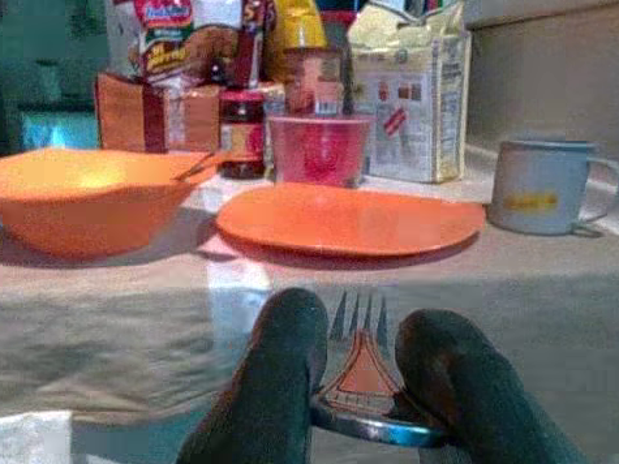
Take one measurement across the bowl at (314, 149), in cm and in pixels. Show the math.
True span ≈ 10.4 cm
Endpoints: (272, 149), (363, 151)
Span in the image = √((363 − 272)² + (151 − 149)²) = 91 px
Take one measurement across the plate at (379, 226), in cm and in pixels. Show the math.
True span ≈ 19.7 cm
Endpoints: (221, 209), (470, 236)
Span in the image = √((470 − 221)² + (236 − 209)²) = 250 px
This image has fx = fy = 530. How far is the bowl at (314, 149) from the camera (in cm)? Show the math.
Depth = focal length × true span ÷ span in the image = 530 × 10.4 ÷ 91 = 60.6 cm
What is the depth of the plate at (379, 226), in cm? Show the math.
Depth = focal length × true span ÷ span in the image = 530 × 19.7 ÷ 250 = 41.8 cm
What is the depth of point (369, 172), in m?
0.718
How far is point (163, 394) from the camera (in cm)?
33.7
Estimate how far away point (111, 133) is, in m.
0.673
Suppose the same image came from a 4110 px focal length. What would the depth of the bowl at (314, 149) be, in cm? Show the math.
Depth = focal length × true span ÷ span in the image = 4110 × 10.4 ÷ 91 = 469.7 cm
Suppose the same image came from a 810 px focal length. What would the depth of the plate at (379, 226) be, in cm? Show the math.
Depth = focal length × true span ÷ span in the image = 810 × 19.7 ÷ 250 = 63.8 cm
